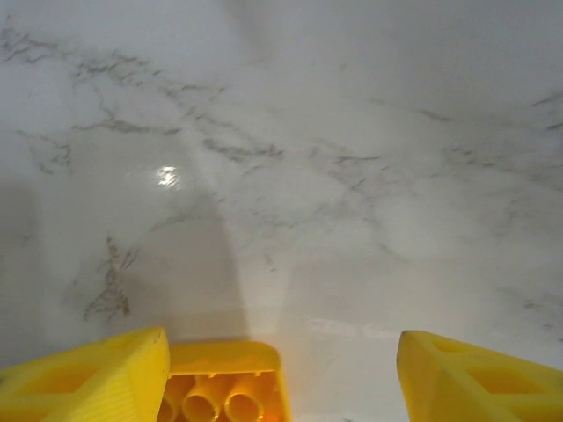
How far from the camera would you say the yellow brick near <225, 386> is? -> About 11.7 cm
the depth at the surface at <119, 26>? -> About 12.6 cm
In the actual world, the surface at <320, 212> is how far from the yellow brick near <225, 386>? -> About 6.8 cm
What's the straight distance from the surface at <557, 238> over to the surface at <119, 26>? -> About 16.5 cm
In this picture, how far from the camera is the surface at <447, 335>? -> About 11.6 cm
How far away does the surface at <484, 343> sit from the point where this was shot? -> About 11.4 cm
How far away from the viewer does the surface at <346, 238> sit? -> About 11.9 cm
